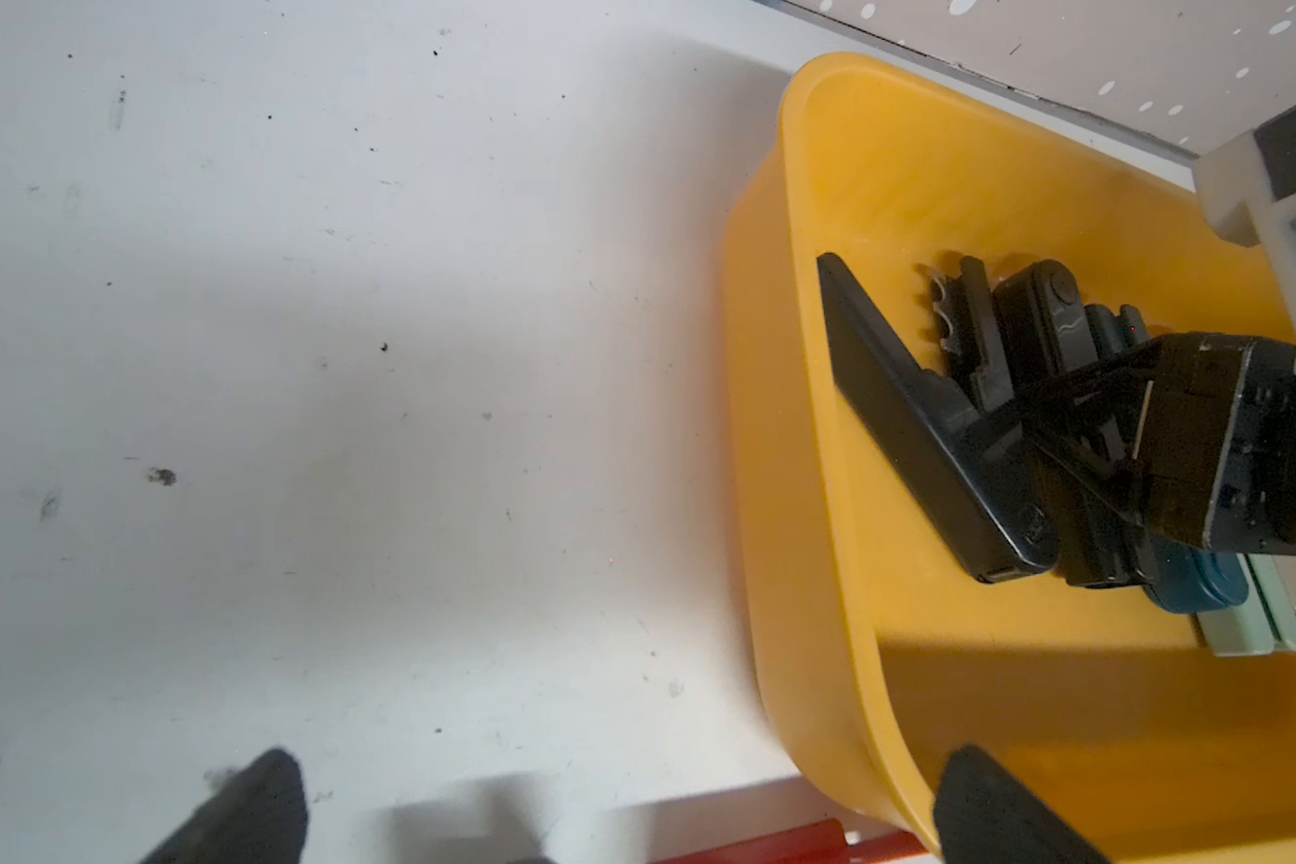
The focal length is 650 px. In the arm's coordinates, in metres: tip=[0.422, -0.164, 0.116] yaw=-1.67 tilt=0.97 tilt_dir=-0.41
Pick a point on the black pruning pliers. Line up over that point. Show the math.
Black pruning pliers: at (1043, 311)
Spot straight below the gripper: (470, 756)
Offset right in the image ≈ 0.234 m
Offset up in the image ≈ 0.165 m
Image right, in the arm's axes = (cos(yaw), sin(yaw)) = (cos(-1.67), sin(-1.67)) = (-0.099, -0.995)
Image up, in the arm's axes = (-sin(yaw), cos(yaw)) = (0.995, -0.099)
Move = offset right * image right + offset up * image up = 0.234 * (-0.099, -0.995) + 0.165 * (0.995, -0.099) = (0.141, -0.249) m
Goal = tip + move = (0.422, -0.164) + (0.141, -0.249) = (0.563, -0.413) m
Distance to move = sqrt(0.141^2 + (-0.249)^2) = 0.286 m
Already lined up (within 0.02 m)? 0.286 >= 0.02, so no
